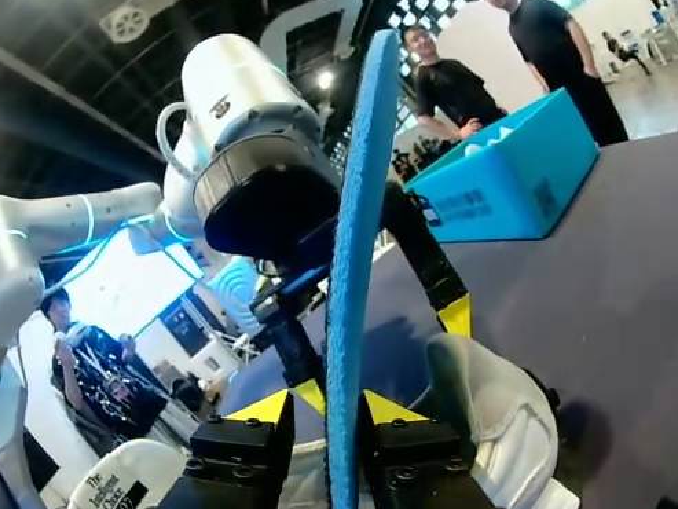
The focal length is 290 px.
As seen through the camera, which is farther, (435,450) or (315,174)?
(315,174)

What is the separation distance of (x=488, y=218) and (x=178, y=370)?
3.960 meters

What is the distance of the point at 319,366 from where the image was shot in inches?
6.94

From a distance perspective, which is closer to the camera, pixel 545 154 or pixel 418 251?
pixel 418 251

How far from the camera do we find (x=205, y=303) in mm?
4053

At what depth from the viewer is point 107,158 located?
11.995ft

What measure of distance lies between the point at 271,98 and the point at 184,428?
5.550 feet

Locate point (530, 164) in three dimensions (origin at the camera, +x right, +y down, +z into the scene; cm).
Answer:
(25.3, -12.7, 31.2)

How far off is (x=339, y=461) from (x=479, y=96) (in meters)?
2.036

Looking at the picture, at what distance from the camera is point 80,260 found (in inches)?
53.07

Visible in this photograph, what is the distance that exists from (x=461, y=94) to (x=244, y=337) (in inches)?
152.01

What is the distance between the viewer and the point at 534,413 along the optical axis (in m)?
0.076

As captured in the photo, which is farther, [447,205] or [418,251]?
[447,205]

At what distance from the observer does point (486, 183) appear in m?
0.361

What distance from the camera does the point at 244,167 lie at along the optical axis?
0.119 meters

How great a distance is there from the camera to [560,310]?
20.7 cm

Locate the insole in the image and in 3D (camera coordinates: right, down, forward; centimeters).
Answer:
(358, 223), at (0.4, -0.7, 6.7)

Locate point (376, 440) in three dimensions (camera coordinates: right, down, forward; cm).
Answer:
(1.2, 5.5, 7.3)
